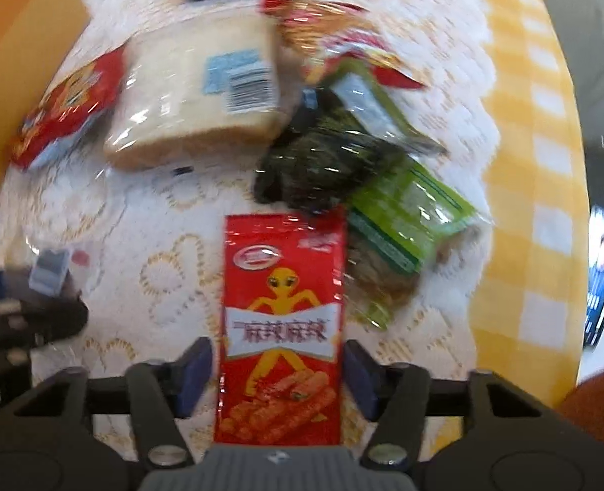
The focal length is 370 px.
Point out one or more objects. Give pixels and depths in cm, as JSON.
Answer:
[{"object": "red packet", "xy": [282, 321], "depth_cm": 16.4}]

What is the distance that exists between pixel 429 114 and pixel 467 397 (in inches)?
7.40

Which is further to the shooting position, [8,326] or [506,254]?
[506,254]

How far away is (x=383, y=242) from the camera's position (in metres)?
0.169

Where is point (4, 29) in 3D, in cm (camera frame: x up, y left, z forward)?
(18.3, 23.8, 19.3)

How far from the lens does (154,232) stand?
20.2cm

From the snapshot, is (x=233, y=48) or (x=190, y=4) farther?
(x=190, y=4)

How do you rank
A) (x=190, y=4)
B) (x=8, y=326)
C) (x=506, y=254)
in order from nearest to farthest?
(x=8, y=326)
(x=506, y=254)
(x=190, y=4)

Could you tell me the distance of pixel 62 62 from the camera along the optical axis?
278mm

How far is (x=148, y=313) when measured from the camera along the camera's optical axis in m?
0.184

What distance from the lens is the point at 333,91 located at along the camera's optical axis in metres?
0.192

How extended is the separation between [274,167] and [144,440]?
15.3cm

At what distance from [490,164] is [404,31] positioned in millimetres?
132

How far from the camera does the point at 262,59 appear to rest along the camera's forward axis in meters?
0.207

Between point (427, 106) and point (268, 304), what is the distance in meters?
0.160

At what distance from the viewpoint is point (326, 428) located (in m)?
0.144

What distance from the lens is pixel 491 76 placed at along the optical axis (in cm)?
23.0

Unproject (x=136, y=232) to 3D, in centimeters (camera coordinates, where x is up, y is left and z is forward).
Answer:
(0.8, 9.5, 20.2)
